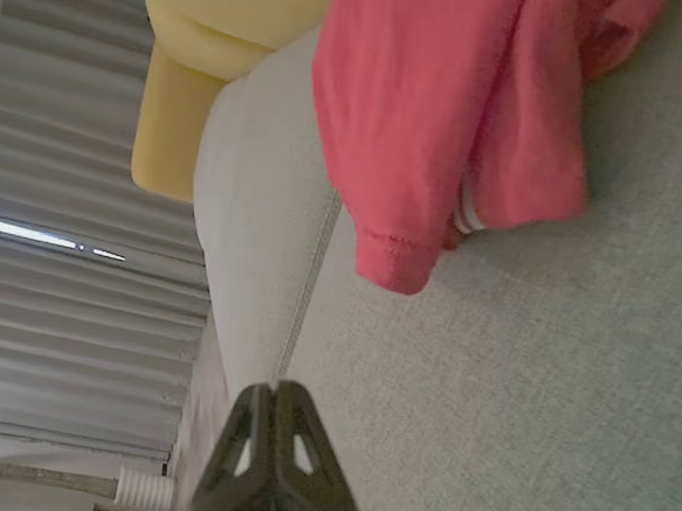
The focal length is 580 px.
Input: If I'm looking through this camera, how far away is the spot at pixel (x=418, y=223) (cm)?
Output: 18.8 centimetres
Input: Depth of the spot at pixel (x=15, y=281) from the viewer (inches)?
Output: 138.2 inches
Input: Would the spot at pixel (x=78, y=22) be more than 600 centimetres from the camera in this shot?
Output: no
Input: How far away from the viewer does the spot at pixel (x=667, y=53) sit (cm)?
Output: 17.7 centimetres
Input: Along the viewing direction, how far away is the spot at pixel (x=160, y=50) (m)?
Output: 2.627 metres
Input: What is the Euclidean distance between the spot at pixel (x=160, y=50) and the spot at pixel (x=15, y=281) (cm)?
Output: 188.1 centimetres
